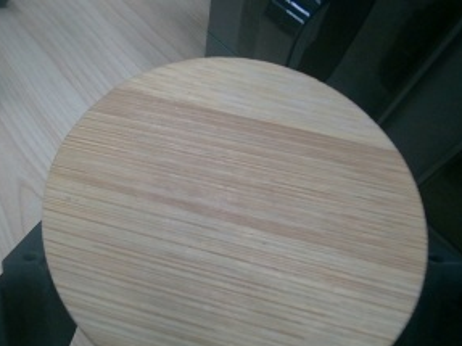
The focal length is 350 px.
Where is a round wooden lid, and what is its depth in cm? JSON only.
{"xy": [235, 227], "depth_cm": 6.0}
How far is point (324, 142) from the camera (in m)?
0.066
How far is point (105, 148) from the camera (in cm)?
6.7
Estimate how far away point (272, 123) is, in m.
0.068
